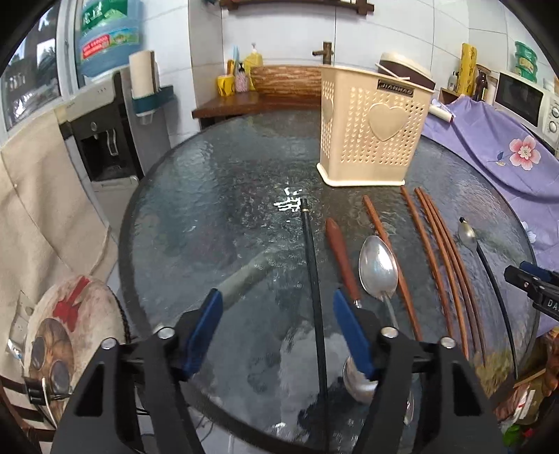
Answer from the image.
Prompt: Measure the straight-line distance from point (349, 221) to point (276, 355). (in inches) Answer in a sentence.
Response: distance from point (349, 221) to point (276, 355) is roughly 6.3 inches

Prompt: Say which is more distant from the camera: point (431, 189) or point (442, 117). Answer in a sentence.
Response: Of the pair point (431, 189) and point (442, 117), the one farther out is point (442, 117).

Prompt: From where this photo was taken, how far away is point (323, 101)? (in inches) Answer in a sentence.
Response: The distance between the camera and point (323, 101) comes out to 9.1 inches.

